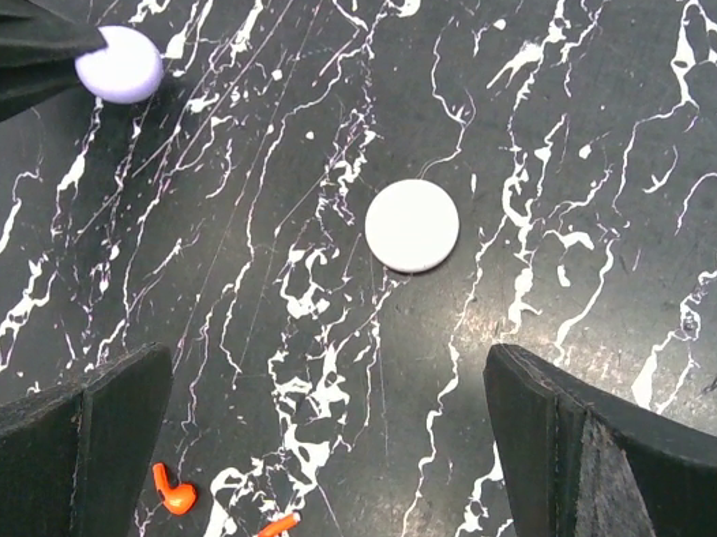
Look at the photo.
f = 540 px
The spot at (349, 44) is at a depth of 33.2 centimetres.
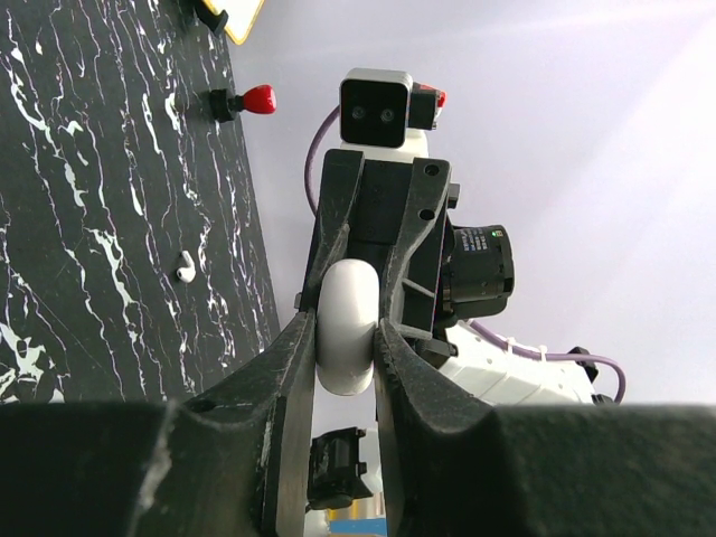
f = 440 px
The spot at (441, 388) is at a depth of 8.8 centimetres.
